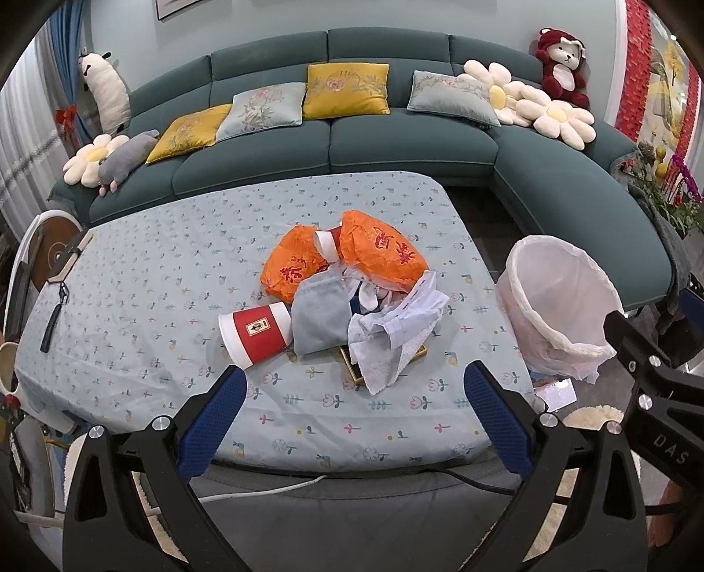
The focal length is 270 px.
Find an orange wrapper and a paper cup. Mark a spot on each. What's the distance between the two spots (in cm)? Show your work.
Orange wrapper: at (372, 247), depth: about 32.3 cm
Paper cup: at (255, 334), depth: about 29.6 cm
Gap across the image: about 17.1 cm
Depth gap = 32.3 - 29.6 = 2.7 cm
Total distance = sqrt(gap across the image^2 + depth gap^2) = sqrt(17.1^2 + 2.7^2) = 17.3 cm
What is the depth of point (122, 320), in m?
0.356
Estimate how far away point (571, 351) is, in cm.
25.9
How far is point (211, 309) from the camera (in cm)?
36.6
